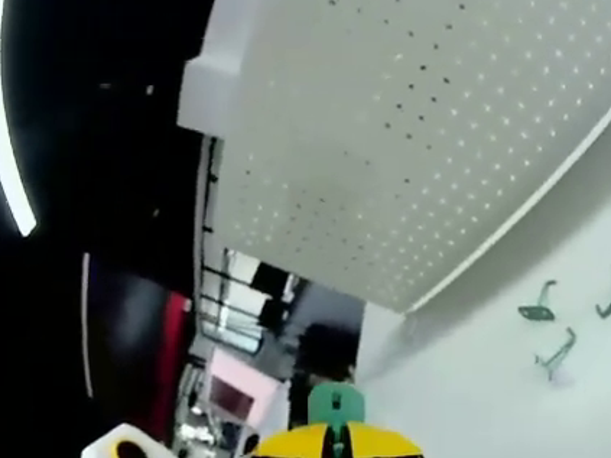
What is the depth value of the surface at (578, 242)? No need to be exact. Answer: 8 inches
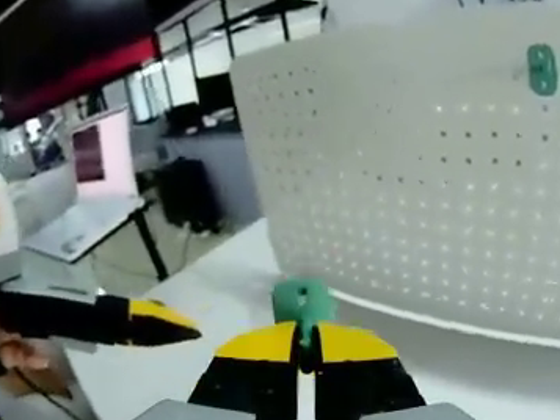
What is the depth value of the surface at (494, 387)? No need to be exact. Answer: 11 inches
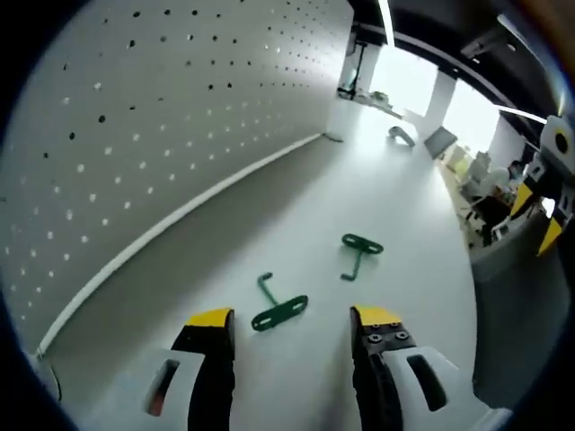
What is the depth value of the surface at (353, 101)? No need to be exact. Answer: 56 inches
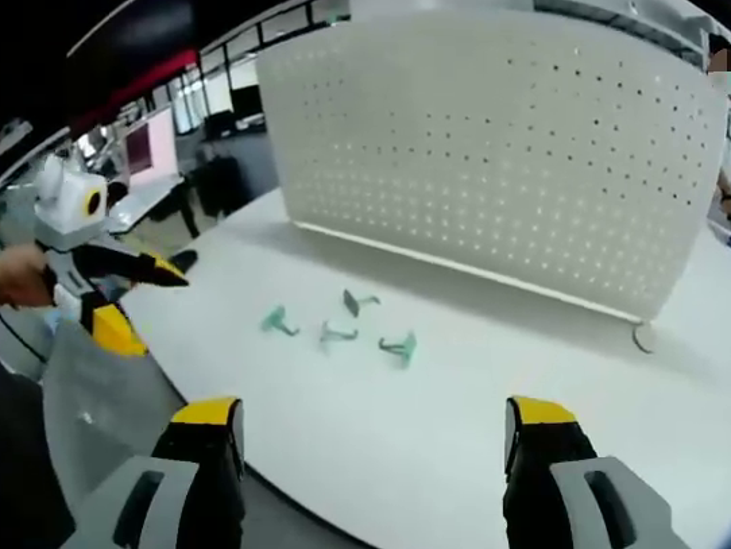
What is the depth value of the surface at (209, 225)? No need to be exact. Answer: 97 inches
